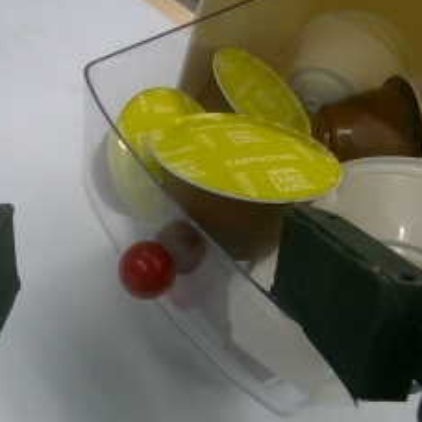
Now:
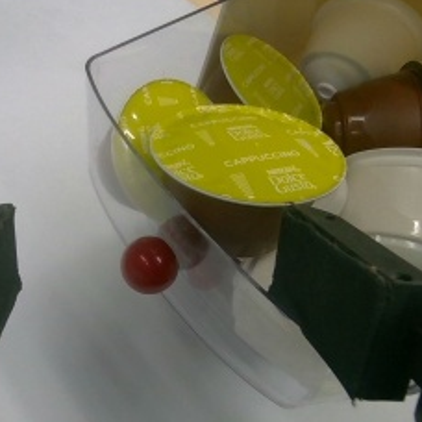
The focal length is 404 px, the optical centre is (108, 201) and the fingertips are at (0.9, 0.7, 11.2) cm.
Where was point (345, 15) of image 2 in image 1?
[329, 33]
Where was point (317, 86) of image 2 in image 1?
[304, 99]
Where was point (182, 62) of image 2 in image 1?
[171, 74]
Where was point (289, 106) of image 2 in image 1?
[280, 117]
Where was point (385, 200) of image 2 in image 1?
[374, 207]
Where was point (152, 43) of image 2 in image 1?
[145, 53]
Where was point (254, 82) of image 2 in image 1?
[246, 93]
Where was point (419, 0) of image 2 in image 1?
[399, 18]
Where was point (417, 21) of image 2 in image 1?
[398, 40]
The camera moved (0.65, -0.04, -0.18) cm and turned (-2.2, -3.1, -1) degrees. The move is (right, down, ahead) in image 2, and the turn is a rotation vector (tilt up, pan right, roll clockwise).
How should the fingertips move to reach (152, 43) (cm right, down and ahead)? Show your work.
In image 1: (145, 53)
Lens distortion: small
With the camera's turn undone = (145, 53) rotated by (2.2, 3.1, 1) degrees = (171, 35)
Parallax in x = 171 - 152 = 19 px
Pixels from centre = 171 - 108 = 63 px
Depth = (focal length · move right - pixels from centre · move ahead) / parallax = (404 · 0.65 - 63 · (-0.18)) / 19 = (262.6 - (-11.34)) / 19 = 273.94 / 19 = 14.4 cm
Right of the camera = (x - centre x) · depth / focal length = (152 - 108) · 14.4 / 404 = 1.6 cm
Down from the camera = (y - centre y) · depth / focal length = (43 - 201) · 14.4 / 404 = -5.6 cm
Offset = (right, down, depth) - fingertips = (1.6, -5.6, 14.4) - (0.9, 0.7, 11.2) = (0.7, -6.3, 3.2) cm
Would the fingertips close on that exact spot? no
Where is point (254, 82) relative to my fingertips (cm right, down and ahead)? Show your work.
In image 1: (246, 93)
Lens distortion: small
With the camera's turn undone = (246, 93) rotated by (2.2, 3.1, 1) degrees = (275, 76)
Parallax in x = 275 - 254 = 21 px
Pixels from centre = 275 - 108 = 167 px
Depth = (focal length · move right - pixels from centre · move ahead) / parallax = (404 · 0.65 - 167 · (-0.18)) / 21 = (262.6 - (-30.06)) / 21 = 292.66 / 21 = 13.9 cm
Right of the camera = (x - centre x) · depth / focal length = (254 - 108) · 13.9 / 404 = 5.0 cm
Down from the camera = (y - centre y) · depth / focal length = (82 - 201) · 13.9 / 404 = -4.1 cm
Offset = (right, down, depth) - fingertips = (5.0, -4.1, 13.9) - (0.9, 0.7, 11.2) = (4.1, -4.8, 2.7) cm
Would the fingertips close on that exact spot? no
